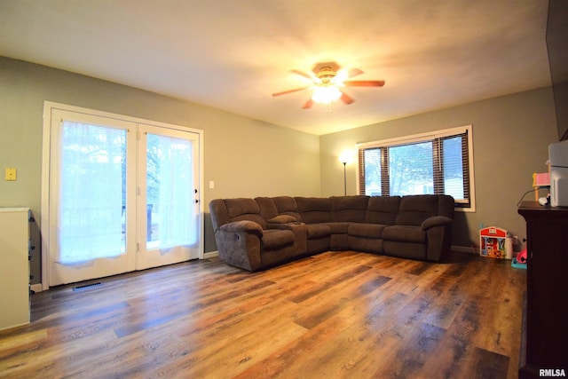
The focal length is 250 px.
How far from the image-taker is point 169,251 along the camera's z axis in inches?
141

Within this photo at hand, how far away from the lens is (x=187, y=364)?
1442 millimetres

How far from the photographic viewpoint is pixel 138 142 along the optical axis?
10.9 ft

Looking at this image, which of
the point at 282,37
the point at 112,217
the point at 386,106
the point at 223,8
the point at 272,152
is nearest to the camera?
the point at 223,8

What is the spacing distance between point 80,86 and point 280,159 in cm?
335

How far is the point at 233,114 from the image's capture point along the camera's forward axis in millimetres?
4395

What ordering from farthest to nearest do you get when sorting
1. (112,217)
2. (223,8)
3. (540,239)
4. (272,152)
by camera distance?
(272,152)
(112,217)
(223,8)
(540,239)

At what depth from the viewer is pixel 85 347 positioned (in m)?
1.62

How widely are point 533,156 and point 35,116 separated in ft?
20.7

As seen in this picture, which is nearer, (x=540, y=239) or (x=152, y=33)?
(x=540, y=239)

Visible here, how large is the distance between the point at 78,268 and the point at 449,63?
4.86 metres

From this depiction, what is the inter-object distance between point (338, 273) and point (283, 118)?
3.02 meters

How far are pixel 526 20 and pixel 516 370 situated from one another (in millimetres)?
2628

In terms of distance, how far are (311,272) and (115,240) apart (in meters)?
2.52

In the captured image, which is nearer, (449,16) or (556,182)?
(556,182)

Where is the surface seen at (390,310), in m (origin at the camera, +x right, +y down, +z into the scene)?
(0.90, 1.02, 2.07)

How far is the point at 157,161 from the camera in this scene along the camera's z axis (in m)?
3.50

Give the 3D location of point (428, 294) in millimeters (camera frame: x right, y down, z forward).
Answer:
(1399, 1016, 2379)

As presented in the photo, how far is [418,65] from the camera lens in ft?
9.11

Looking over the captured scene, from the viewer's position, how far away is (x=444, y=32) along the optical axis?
2.21m

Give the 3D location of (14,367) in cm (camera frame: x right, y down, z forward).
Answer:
(-157, 104, 143)

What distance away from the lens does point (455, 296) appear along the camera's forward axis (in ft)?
7.56
